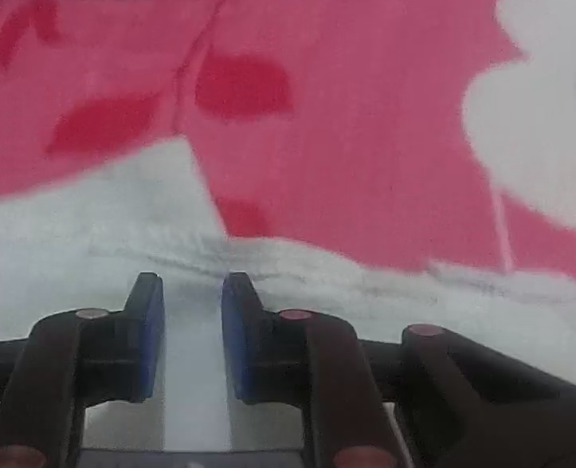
Checking: how far is point (494, 151) from my camera right now? Round it. Write numbers in words. -> Twenty-two centimetres
Checking: how far is point (141, 65) from my camera right now? Round it. Write numbers in words. -> Twenty-seven centimetres
Checking: how far is point (422, 371) from my camera right now? Round it. Write numbers in words. -> Eight centimetres
